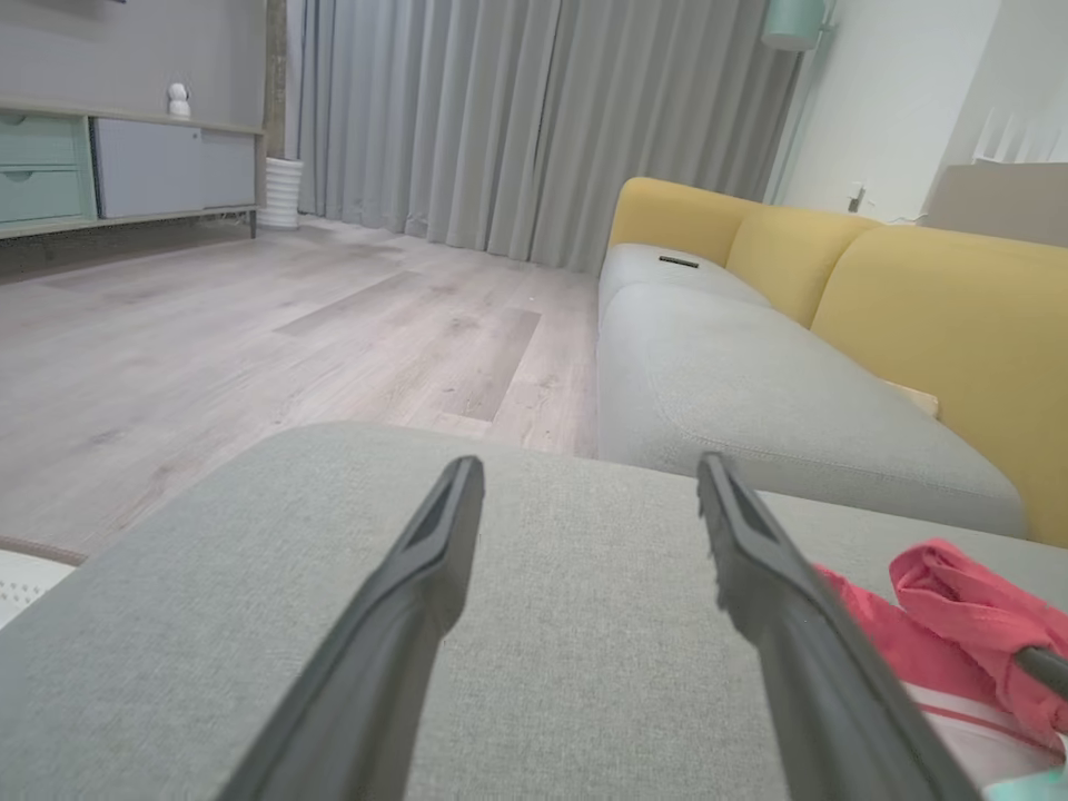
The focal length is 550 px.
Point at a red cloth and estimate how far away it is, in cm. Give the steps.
Position in the image: (984, 619)
Edges: (965, 696), (1028, 594)
Size in the image = sqrt((1028 - 965)^2 + (696 - 594)^2) = 120 px
True size ≈ 5.6 cm
Depth = focal length * true size / size in the image = 550 * 5.6 / 120 = 25.7 cm
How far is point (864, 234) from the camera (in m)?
1.585
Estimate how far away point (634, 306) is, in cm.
137.8
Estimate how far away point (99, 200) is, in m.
1.733
